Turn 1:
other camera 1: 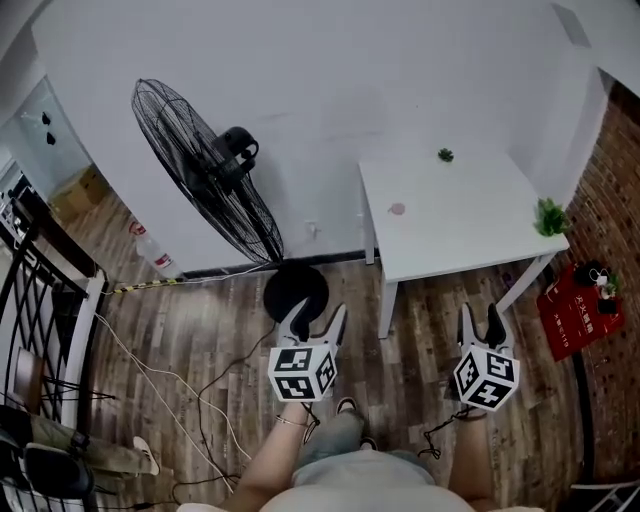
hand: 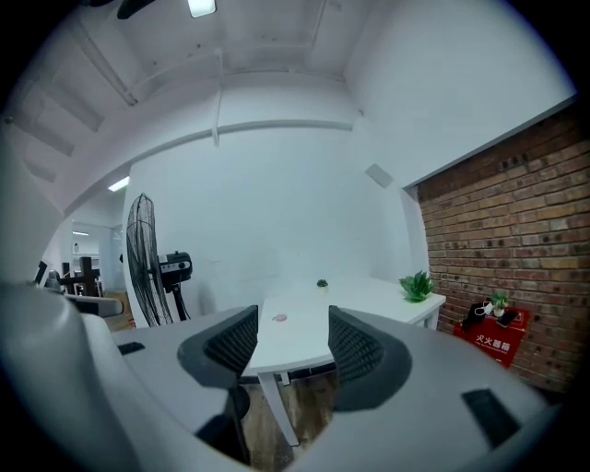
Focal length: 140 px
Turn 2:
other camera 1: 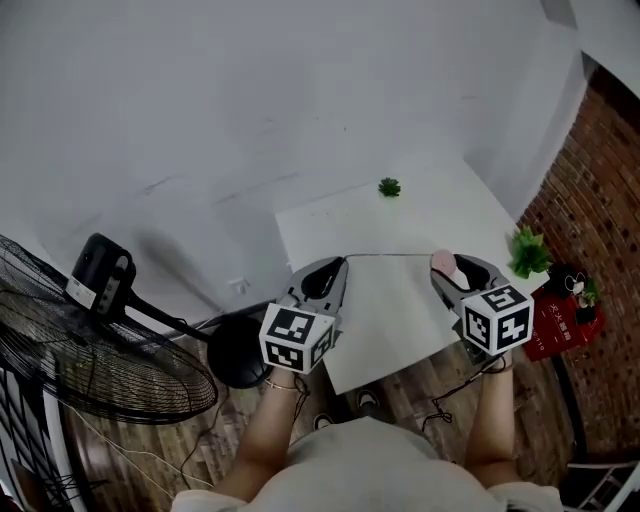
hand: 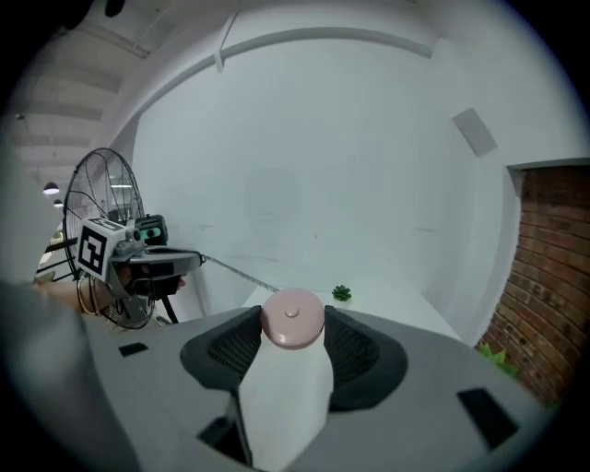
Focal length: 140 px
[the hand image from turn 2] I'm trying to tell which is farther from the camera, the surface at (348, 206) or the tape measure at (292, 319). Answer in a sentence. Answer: Of the surface at (348, 206) and the tape measure at (292, 319), the more distant from the viewpoint is the surface at (348, 206).
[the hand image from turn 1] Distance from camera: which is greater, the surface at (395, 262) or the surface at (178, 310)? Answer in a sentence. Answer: Looking at the surface at (395, 262) and the surface at (178, 310), the one further back is the surface at (395, 262).
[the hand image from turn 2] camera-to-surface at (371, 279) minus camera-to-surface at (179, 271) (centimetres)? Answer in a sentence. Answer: The surface at (371, 279) is farther from the camera than the surface at (179, 271) by 38.0cm.
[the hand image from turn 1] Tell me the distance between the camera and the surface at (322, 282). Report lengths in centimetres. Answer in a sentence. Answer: The depth of the surface at (322, 282) is 82.1cm.
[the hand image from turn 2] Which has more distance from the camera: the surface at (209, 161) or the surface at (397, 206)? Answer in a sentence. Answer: Between the surface at (397, 206) and the surface at (209, 161), the object deeper in the scene is the surface at (209, 161).
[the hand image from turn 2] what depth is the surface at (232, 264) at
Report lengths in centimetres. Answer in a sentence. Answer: Relative to the camera, the surface at (232, 264) sits at a depth of 65.1cm.
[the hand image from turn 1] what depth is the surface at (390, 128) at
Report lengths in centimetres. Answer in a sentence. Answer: The surface at (390, 128) lies at roughly 80.6cm from the camera.
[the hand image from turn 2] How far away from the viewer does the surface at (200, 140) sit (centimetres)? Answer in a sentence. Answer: Looking through the camera, the surface at (200, 140) is about 54.5cm away.
